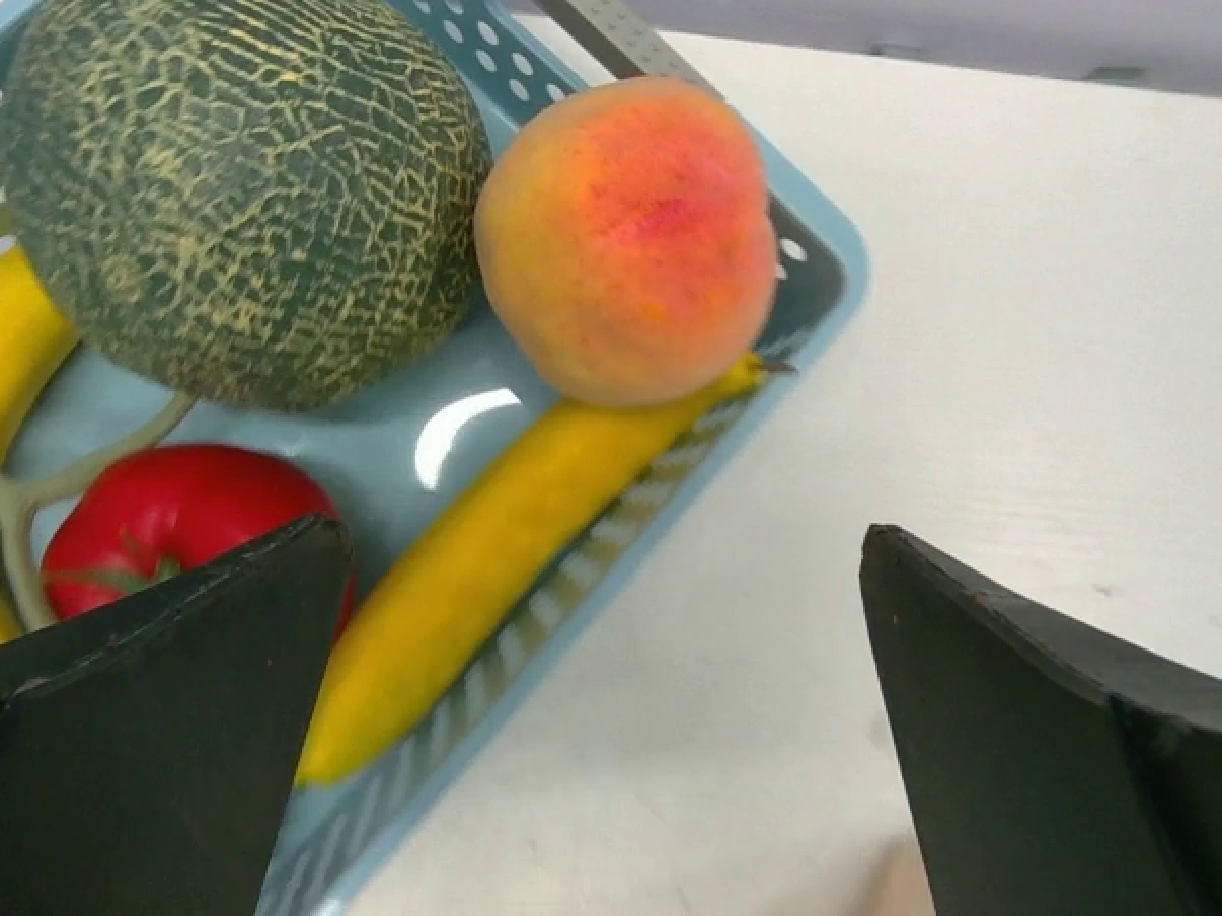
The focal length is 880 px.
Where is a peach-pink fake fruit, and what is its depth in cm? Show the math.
Position in the image: (625, 238)
Endpoints: (599, 88), (654, 402)
Span in the image = sqrt((654 - 599)^2 + (402 - 88)^2) = 319 px
Actual span: about 7.4 cm
Depth = focal length * actual span / span in the image = 880 * 7.4 / 319 = 20.4 cm
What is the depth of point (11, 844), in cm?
7.1
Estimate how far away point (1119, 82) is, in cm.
36.8
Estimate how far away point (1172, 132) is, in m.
0.365
